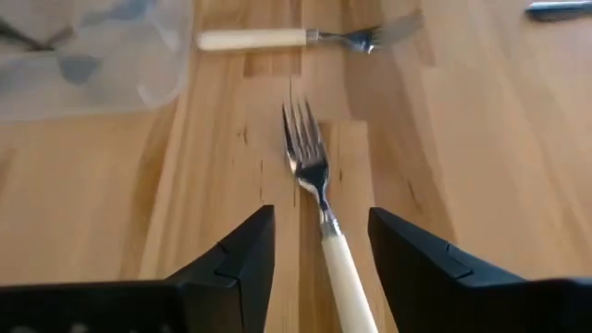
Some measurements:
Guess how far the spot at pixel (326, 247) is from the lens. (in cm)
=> 16.4 cm
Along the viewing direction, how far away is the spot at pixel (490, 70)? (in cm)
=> 21.6 cm
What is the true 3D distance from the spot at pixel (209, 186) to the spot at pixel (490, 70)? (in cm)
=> 21.3 cm
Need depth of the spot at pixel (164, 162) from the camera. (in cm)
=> 19.2 cm
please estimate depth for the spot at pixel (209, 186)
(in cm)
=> 18.4 cm
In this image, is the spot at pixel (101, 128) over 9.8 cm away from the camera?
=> yep
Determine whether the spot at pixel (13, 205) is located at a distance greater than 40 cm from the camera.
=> nope
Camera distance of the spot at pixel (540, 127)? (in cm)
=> 19.4 cm
